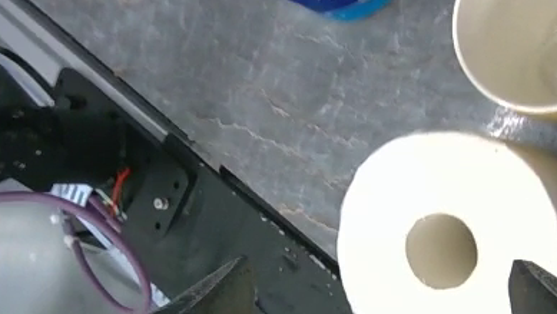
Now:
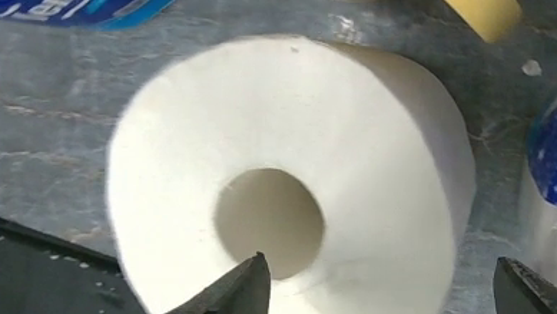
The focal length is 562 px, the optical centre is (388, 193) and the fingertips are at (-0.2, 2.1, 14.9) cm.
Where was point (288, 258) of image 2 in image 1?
[445, 276]
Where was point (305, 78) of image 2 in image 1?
[497, 170]
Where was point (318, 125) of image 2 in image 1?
[495, 201]
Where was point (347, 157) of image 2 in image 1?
[506, 226]
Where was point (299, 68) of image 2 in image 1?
[495, 162]
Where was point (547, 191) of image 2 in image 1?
out of view
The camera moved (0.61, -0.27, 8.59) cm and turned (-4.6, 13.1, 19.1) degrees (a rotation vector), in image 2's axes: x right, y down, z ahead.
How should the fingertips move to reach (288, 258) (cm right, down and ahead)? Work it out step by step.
In image 1: (445, 276)
Lens distortion: small
Without the rotation = (445, 276) rotated by (4.6, -13.1, -19.1) degrees = (335, 229)
Parallax in x = 335 - 288 = 47 px
Pixels from centre = 335 - 388 = -53 px
Depth = (focal length * move right - pixels from centre * move ahead) / parallax = (562 * 0.61 - (-53) * 8.59) / 47 = (342.82 - (-455.27)) / 47 = 798.09 / 47 = 17.0 cm
Right of the camera = (x - centre x) * depth / focal length = (288 - 388) * 17.0 / 562 = -3.0 cm
Down from the camera = (y - centre y) * depth / focal length = (258 - 193) * 17.0 / 562 = 2.0 cm
From the fingertips = (right, down, depth) - fingertips = (-3.0, 2.0, 17.0) - (-0.2, 2.1, 14.9) = (-2.8, -0.1, 2.1) cm
Between the fingers? maybe
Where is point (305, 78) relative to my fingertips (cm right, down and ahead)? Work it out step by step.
In image 1: (497, 170)
Lens distortion: small
Without the rotation = (497, 170) rotated by (4.6, -13.1, -19.1) degrees = (349, 113)
Parallax in x = 349 - 305 = 44 px
Pixels from centre = 349 - 388 = -39 px
Depth = (focal length * move right - pixels from centre * move ahead) / parallax = (562 * 0.61 - (-39) * 8.59) / 44 = (342.82 - (-335.01)) / 44 = 677.83 / 44 = 15.4 cm
Right of the camera = (x - centre x) * depth / focal length = (305 - 388) * 15.4 / 562 = -2.3 cm
Down from the camera = (y - centre y) * depth / focal length = (78 - 193) * 15.4 / 562 = -3.2 cm
From the fingertips = (right, down, depth) - fingertips = (-2.3, -3.2, 15.4) - (-0.2, 2.1, 14.9) = (-2.1, -5.3, 0.5) cm
Between the fingers? no
